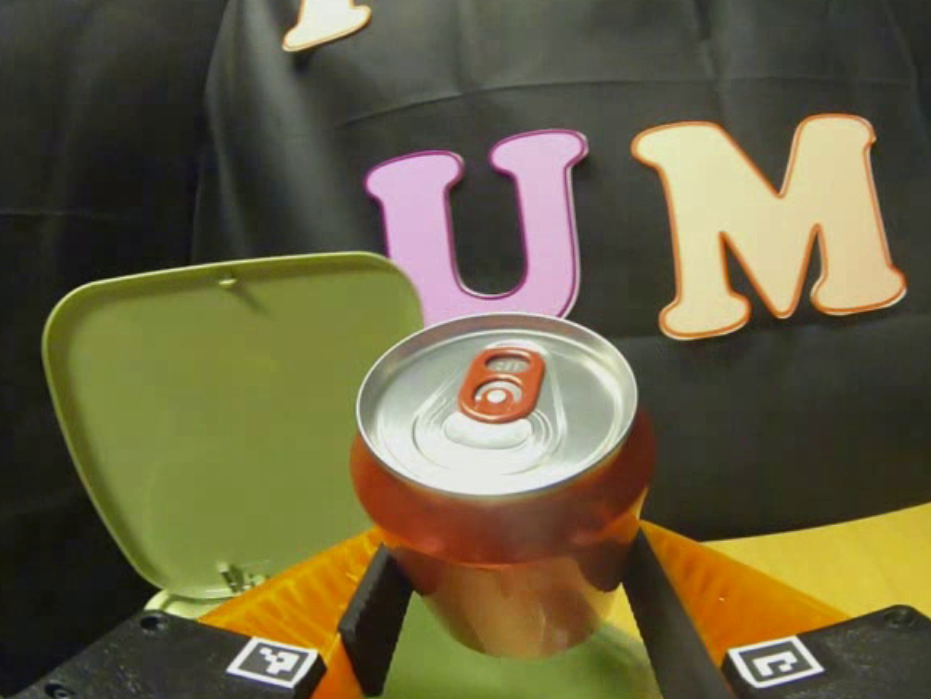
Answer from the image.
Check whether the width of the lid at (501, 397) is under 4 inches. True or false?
True.
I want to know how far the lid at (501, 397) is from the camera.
9.7 centimetres.
